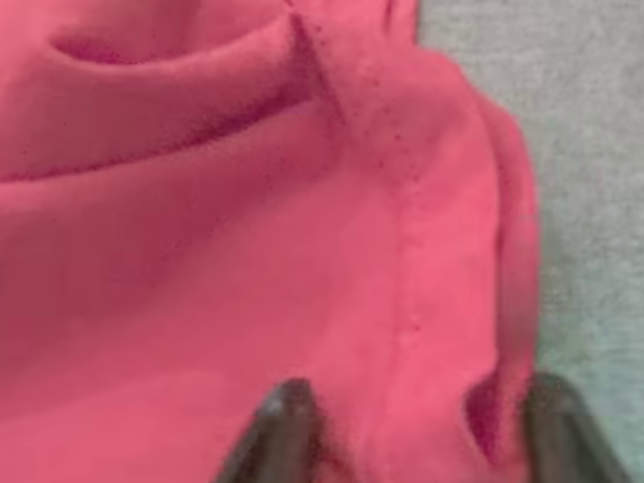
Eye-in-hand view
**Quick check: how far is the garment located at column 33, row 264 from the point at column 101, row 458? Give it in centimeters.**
I get 3.0 cm.

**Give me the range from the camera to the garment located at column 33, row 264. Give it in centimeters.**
11.5 cm, roughly.

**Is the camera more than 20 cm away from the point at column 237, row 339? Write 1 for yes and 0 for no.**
0

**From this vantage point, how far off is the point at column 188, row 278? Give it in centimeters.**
That's 12.0 cm.

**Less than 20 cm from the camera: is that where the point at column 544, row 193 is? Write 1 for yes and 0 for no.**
1

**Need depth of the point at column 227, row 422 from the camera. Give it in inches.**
Roughly 4.1 in from the viewpoint.

